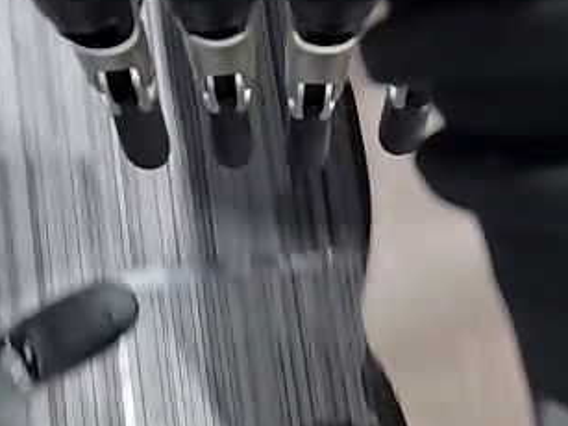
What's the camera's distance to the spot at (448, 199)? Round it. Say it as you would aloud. seven centimetres
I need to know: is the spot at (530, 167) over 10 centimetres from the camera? no
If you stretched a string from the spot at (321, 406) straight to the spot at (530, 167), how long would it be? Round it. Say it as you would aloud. sixty-seven centimetres
